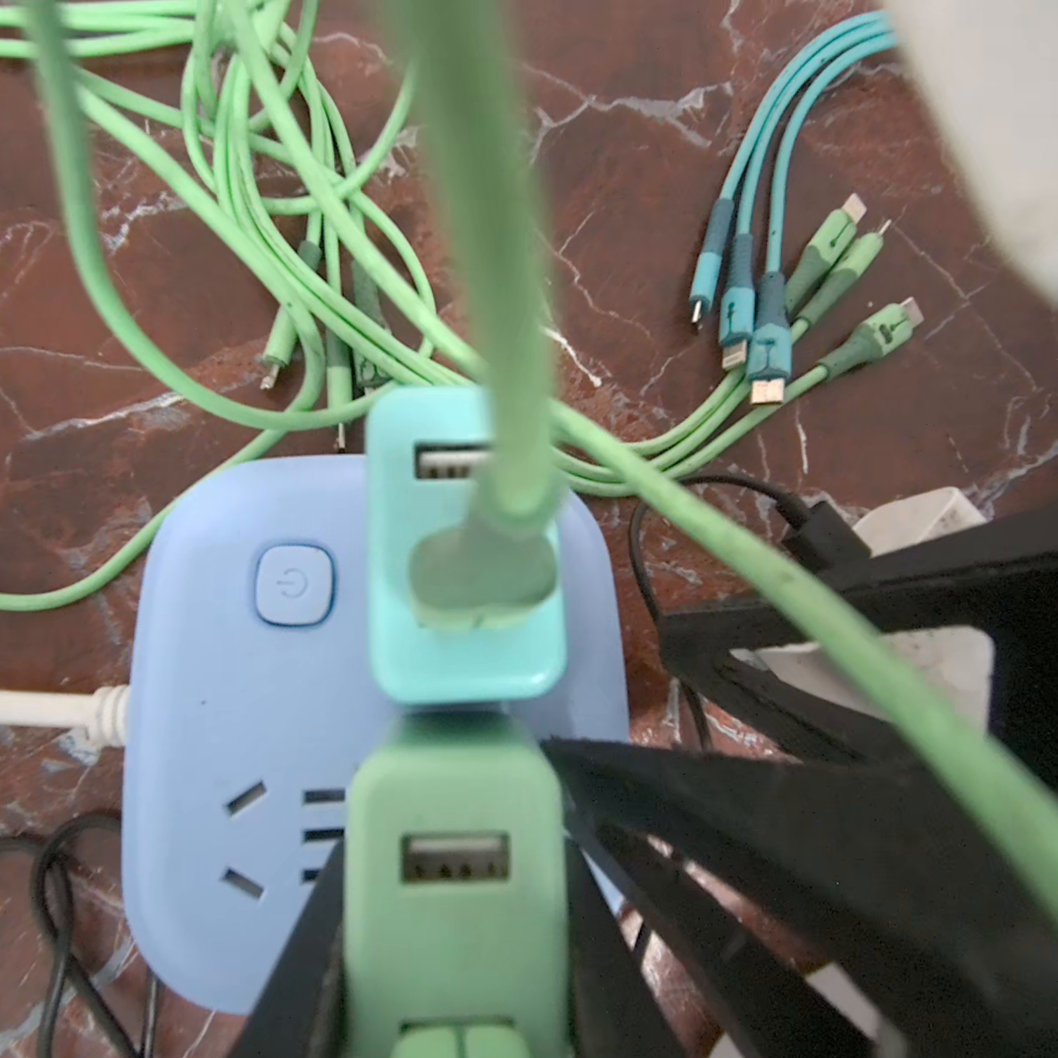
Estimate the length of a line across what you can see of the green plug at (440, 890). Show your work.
Physical size: about 2.5 cm
Opposite edges: (344, 890), (566, 890)
Apparent size = 566 - 344 = 222 px
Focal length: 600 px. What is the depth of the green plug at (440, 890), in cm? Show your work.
Distance = focal length * physical size / apparent size = 600 * 2.5 / 222 = 6.8 cm
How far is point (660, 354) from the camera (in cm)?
17.1
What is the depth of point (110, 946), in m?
0.14
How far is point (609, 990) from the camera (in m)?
0.07
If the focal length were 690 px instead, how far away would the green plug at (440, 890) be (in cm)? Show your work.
Distance = focal length * physical size / apparent size = 690 * 2.5 / 222 = 7.8 cm
